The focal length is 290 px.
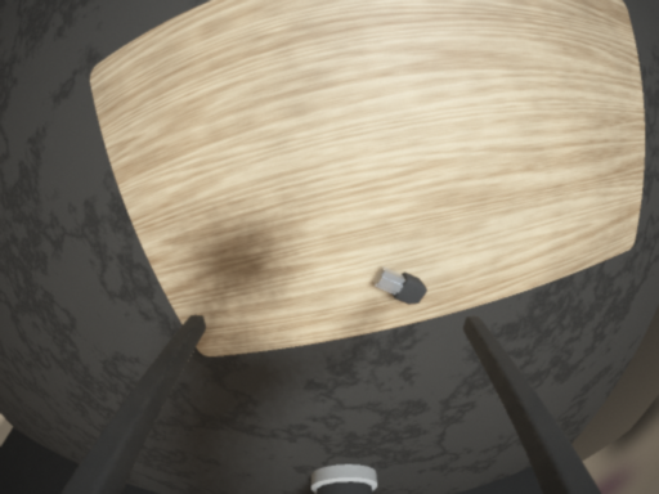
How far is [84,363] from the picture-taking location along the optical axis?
0.763 feet

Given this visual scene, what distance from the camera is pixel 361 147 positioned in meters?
0.149

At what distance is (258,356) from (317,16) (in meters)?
0.232

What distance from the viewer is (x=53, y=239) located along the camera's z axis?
17.0 cm

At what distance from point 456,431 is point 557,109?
338 millimetres

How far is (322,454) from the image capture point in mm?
286

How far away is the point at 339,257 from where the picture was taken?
17.5 cm

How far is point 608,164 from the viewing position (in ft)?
0.478

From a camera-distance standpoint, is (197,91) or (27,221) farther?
(27,221)

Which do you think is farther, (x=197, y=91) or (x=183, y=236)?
(x=183, y=236)

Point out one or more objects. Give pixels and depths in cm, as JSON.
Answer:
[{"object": "plug", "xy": [400, 286], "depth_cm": 17.1}]

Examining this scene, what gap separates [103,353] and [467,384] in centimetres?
36.3

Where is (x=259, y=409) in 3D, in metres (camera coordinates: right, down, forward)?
(-0.067, 0.156, 0.245)

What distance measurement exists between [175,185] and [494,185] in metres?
0.193

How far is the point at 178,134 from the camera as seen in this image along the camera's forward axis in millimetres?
143

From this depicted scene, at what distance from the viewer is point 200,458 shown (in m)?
0.308

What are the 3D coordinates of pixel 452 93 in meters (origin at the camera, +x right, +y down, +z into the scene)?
(0.067, -0.084, 0.135)

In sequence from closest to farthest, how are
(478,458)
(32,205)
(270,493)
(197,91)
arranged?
1. (197,91)
2. (32,205)
3. (478,458)
4. (270,493)
